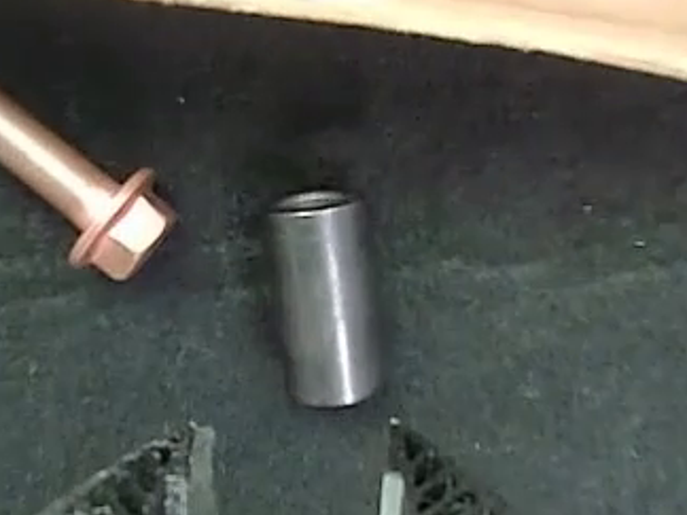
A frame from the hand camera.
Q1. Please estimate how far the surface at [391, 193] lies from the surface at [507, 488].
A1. Approx. 59 mm.

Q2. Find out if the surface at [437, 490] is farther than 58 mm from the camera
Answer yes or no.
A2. Yes.

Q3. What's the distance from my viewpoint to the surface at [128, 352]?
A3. Approx. 169 mm.

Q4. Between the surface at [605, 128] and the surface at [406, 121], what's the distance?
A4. Approx. 32 mm.

